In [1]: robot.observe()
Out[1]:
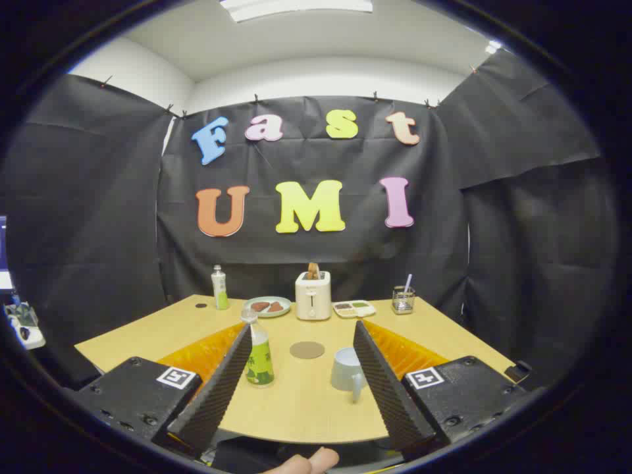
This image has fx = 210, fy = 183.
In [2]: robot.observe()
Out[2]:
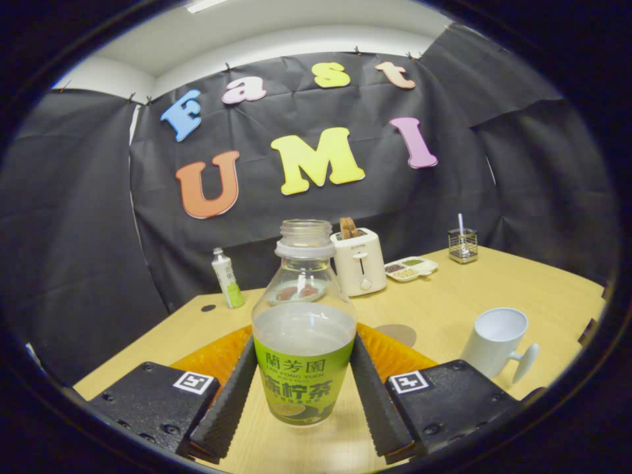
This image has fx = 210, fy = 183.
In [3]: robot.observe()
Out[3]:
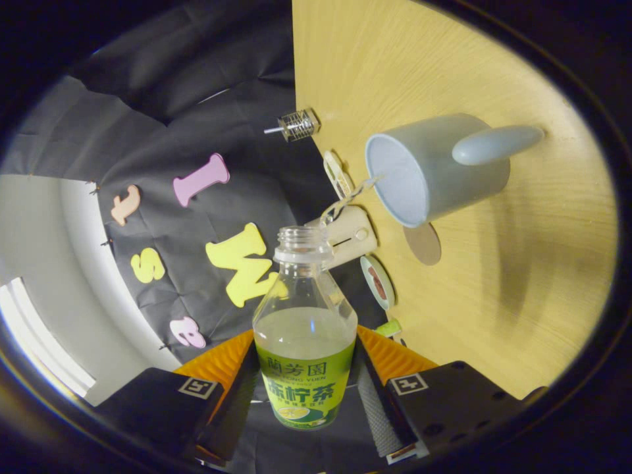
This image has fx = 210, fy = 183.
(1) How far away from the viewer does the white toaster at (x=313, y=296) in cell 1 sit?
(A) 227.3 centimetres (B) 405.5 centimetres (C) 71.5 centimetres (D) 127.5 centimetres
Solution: C
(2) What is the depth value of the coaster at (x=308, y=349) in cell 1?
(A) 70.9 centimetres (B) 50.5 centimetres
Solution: B
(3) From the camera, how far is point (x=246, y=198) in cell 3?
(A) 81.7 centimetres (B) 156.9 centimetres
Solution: A
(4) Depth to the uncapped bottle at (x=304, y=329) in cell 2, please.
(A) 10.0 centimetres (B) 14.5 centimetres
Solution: A
